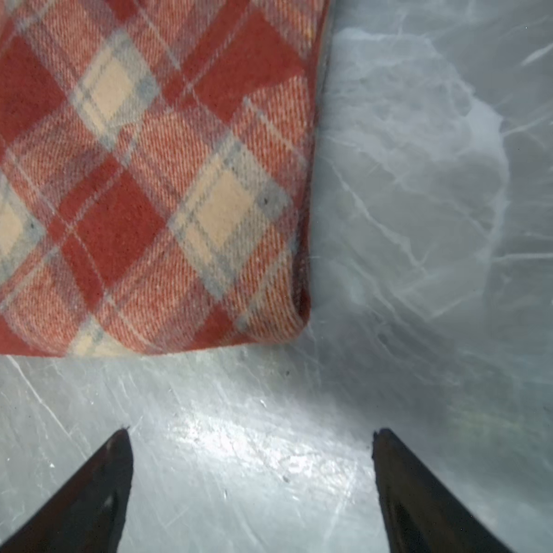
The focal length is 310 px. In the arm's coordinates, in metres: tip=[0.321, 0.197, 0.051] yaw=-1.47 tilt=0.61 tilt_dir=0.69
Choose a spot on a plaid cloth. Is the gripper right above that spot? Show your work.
Plaid cloth: pixel (67, 152)
Where the gripper would land: (281, 398)
Offset right in the picture: about -0.103 m
Offset up in the picture: about 0.105 m
Picture right, in the arm's axes = (cos(yaw), sin(yaw)) = (cos(-1.47), sin(-1.47)) = (0.101, -0.995)
Picture up, in the arm's axes = (-sin(yaw), cos(yaw)) = (0.995, 0.101)
Move = offset right * picture right + offset up * picture up = -0.103 * (0.101, -0.995) + 0.105 * (0.995, 0.101) = (0.094, 0.113) m
New position = tip + move = (0.321, 0.197) + (0.094, 0.113) = (0.415, 0.310) m
Length of the move = sqrt(0.094^2 + 0.113^2) = 0.147 m
Lined up (within 0.02 m)? 0.147 >= 0.02, so no
